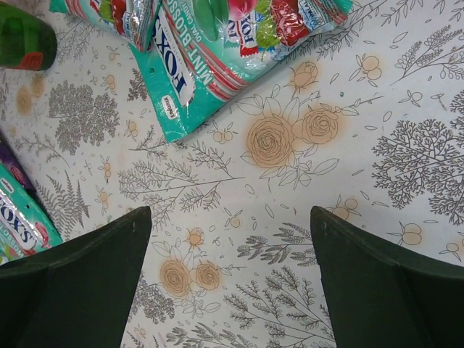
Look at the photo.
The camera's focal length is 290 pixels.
**Question:** Which way does the green bottle at (27, 39) travel if it's shoved outward, away from the photo's middle, right or left?
**Answer:** left

**Question:** Assuming x increases rightward, does the green bottle at (27, 39) have a smaller x-coordinate than the image's centre pixel?
**Answer:** yes

